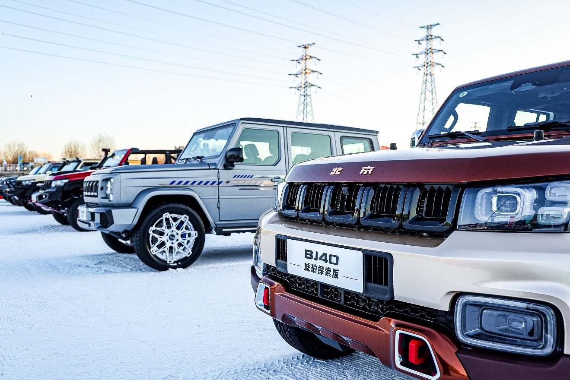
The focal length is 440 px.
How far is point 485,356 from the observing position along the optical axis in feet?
4.55

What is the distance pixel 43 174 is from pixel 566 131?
15.6 meters

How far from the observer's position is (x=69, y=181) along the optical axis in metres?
9.05

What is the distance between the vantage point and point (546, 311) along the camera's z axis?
129cm

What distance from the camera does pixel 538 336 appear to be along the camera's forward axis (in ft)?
4.33

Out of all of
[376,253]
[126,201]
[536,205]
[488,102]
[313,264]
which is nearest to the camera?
[536,205]

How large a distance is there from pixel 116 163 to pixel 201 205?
4.64 meters

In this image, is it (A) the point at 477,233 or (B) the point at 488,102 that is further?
(B) the point at 488,102

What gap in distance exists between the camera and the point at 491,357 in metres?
1.38

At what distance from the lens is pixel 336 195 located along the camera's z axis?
6.83 feet

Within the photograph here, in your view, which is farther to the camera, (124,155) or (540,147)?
(124,155)

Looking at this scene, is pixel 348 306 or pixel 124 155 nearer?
pixel 348 306

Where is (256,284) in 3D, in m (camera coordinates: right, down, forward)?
(-0.17, 0.55, 2.51)

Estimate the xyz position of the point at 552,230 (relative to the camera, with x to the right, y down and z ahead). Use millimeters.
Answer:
(825, 126, 1343)

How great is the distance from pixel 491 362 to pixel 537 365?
13 centimetres

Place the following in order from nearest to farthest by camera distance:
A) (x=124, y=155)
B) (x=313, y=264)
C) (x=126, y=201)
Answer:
1. (x=313, y=264)
2. (x=126, y=201)
3. (x=124, y=155)

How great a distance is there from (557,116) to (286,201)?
160 cm

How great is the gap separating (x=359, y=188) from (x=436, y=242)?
19.8 inches

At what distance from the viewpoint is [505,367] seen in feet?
4.39

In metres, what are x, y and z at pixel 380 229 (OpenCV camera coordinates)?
(0.39, 0.17, 1.81)

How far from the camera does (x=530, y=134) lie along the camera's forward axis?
230 centimetres

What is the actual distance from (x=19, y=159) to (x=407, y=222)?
296 feet

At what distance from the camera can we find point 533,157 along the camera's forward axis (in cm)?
144
